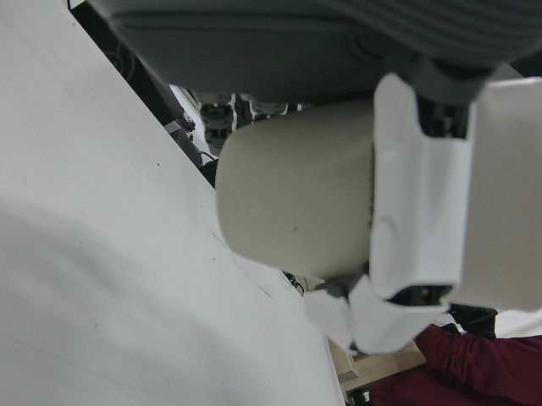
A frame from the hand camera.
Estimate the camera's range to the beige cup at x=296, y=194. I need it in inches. 4.2
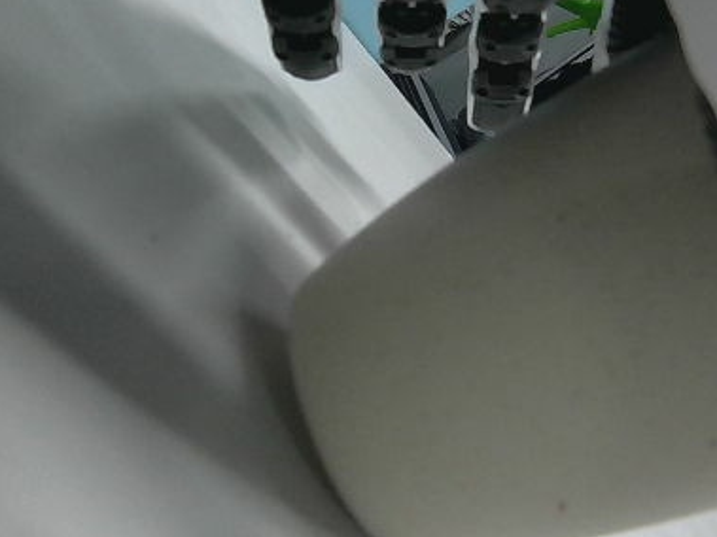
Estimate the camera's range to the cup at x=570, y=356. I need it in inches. 4.1
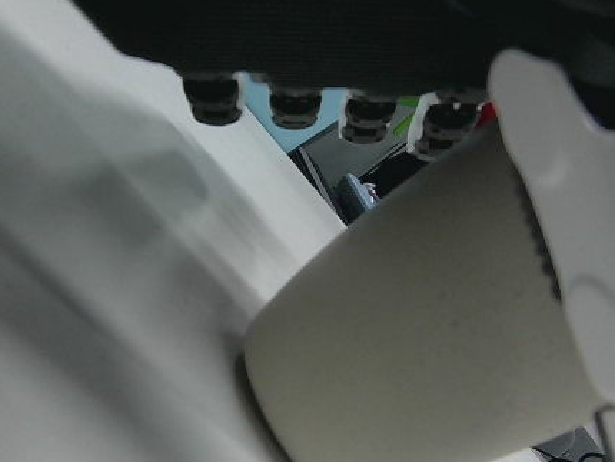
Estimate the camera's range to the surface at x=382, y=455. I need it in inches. 5.5
